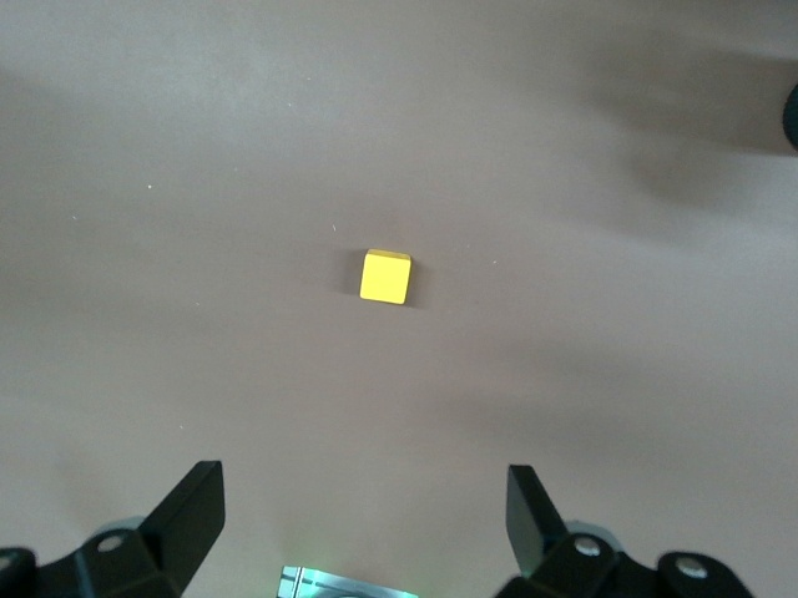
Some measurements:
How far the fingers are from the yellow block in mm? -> 372
